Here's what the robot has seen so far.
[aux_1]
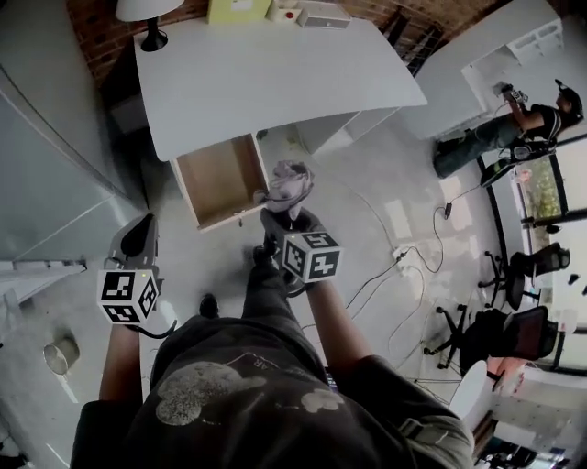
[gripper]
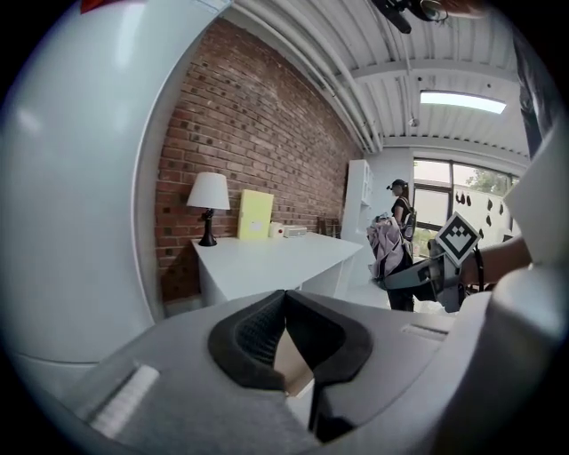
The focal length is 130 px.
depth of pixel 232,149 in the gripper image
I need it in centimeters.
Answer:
75
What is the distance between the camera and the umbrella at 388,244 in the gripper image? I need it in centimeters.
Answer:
22
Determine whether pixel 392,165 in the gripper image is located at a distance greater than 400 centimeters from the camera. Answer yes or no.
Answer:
No
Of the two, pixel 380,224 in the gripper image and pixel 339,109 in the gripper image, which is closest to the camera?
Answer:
pixel 380,224 in the gripper image
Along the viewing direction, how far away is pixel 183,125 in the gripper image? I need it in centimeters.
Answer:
52
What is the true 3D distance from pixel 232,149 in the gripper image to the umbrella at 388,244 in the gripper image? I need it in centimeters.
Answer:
92
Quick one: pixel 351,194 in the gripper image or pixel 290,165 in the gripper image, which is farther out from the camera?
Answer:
pixel 351,194 in the gripper image
